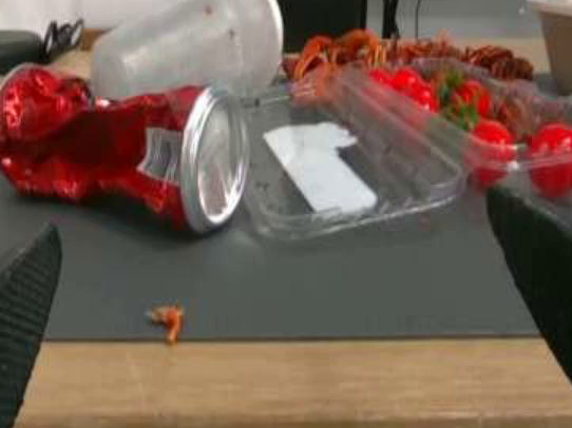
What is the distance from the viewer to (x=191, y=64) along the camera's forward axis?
371 millimetres

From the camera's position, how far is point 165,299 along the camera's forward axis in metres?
0.199

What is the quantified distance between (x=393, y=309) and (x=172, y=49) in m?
0.233

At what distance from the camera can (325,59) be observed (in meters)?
0.472

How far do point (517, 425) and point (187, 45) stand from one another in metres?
0.286

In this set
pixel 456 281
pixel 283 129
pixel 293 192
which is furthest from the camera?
pixel 283 129

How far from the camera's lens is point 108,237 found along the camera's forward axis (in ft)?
0.781

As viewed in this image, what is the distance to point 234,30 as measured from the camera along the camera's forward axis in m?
0.393

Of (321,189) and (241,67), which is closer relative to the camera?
(321,189)

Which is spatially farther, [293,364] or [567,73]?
[567,73]

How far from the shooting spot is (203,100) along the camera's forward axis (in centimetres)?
22.9

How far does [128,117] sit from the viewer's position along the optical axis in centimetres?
24.0

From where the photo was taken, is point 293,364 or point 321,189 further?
point 321,189

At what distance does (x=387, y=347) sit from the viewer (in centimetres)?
18.4

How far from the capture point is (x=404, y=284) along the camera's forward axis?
0.216m

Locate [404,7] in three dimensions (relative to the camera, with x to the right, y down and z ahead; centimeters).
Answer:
(58.7, -78.4, 264.2)

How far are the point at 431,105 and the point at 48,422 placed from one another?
286mm

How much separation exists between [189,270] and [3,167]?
127mm

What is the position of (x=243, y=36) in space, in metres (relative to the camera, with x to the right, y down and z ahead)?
(-0.035, -0.105, 0.398)

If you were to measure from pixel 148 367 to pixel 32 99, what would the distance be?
15.2 centimetres

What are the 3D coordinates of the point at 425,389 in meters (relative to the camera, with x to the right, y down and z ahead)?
(0.042, 0.041, 0.168)

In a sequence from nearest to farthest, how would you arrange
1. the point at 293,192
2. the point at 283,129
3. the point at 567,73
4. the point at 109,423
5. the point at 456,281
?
the point at 109,423, the point at 456,281, the point at 293,192, the point at 283,129, the point at 567,73

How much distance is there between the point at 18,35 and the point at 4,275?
0.614 m
